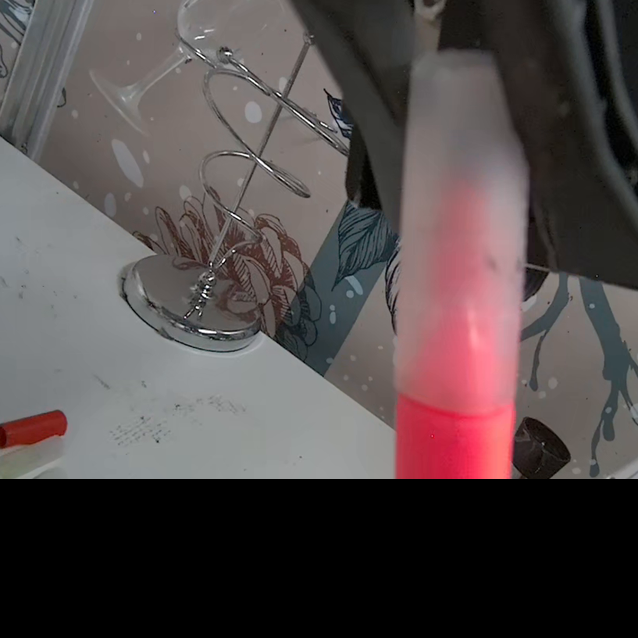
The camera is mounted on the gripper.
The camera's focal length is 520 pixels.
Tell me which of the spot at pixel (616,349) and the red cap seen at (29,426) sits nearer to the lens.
The red cap seen at (29,426).
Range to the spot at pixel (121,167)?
80.3 centimetres.
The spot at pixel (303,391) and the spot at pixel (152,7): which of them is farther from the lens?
The spot at pixel (152,7).
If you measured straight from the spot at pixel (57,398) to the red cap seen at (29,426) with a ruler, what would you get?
5.1 centimetres.
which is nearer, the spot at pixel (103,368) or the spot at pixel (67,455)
The spot at pixel (67,455).
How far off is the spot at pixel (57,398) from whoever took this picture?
44.7 centimetres.
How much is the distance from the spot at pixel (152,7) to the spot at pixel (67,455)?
53.4 centimetres.
